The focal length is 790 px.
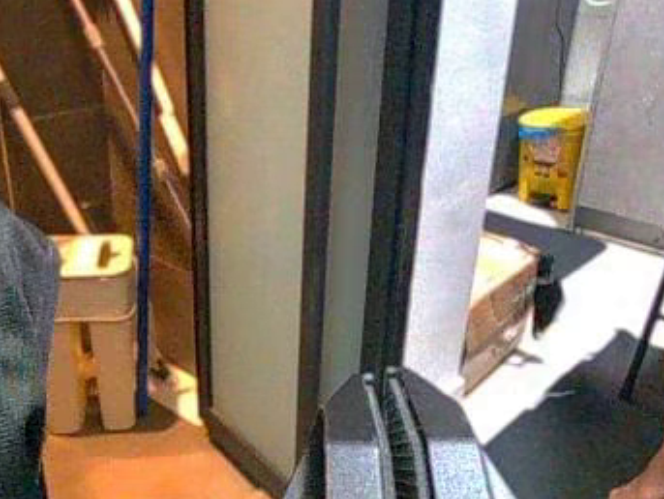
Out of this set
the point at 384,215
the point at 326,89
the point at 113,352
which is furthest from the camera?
the point at 113,352

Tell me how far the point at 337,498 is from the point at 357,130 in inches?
37.67

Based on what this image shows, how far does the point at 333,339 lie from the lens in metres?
1.112

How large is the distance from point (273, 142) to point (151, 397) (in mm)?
670

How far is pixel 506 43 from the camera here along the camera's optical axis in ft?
3.783

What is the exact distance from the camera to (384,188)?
1066mm

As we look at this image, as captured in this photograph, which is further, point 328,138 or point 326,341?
point 326,341

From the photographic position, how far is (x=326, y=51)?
899 millimetres

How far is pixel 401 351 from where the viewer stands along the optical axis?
1.176 m

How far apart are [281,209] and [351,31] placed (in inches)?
9.39

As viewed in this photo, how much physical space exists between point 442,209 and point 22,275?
1019 millimetres

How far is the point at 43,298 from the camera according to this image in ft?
0.557

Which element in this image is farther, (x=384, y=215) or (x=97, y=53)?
(x=97, y=53)

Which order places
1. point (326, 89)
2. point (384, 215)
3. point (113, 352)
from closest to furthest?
1. point (326, 89)
2. point (384, 215)
3. point (113, 352)

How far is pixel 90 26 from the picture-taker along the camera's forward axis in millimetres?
1342

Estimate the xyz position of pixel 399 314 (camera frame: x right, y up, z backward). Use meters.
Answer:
(0.097, -0.096, -1.143)

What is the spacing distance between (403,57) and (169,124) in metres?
0.491

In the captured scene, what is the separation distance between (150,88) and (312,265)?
48.1cm

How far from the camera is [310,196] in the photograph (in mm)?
965

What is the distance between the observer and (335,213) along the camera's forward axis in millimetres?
1021

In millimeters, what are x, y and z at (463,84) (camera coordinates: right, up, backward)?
(179, 225, -1094)

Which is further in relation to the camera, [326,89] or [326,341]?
[326,341]

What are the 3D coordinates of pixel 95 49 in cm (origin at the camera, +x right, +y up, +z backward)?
(-40.9, 34.4, -135.2)
